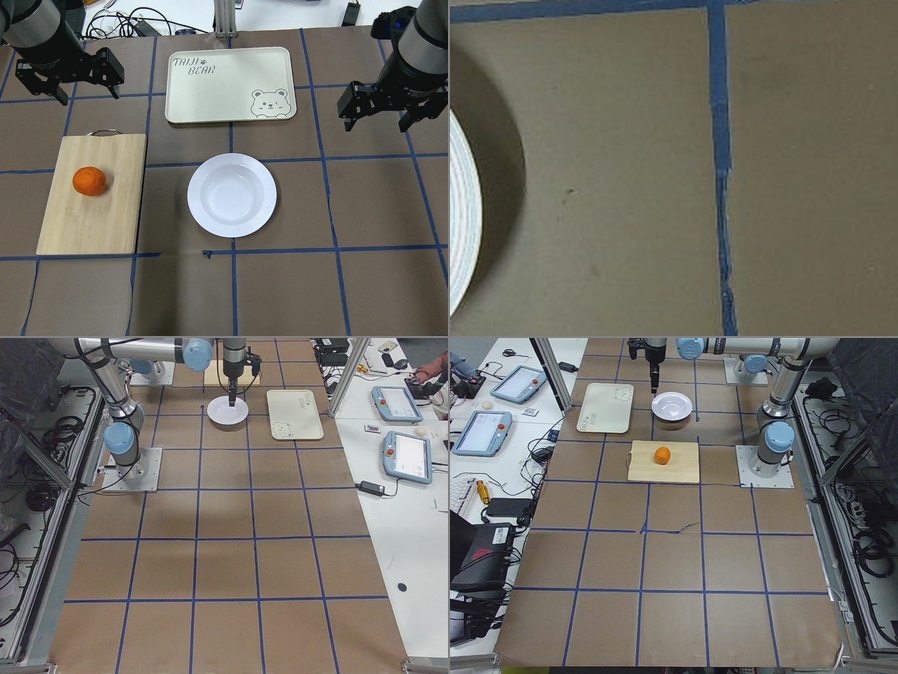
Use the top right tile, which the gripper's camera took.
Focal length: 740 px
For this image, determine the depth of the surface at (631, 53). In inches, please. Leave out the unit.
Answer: 17.2
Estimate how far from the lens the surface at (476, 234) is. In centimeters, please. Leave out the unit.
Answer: 43.0
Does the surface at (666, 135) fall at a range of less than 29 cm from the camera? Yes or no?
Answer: no
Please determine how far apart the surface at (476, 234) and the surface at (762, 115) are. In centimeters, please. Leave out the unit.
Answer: 17.9
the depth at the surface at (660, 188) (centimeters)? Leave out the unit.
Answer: 45.3
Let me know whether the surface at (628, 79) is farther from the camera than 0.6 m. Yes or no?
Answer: no
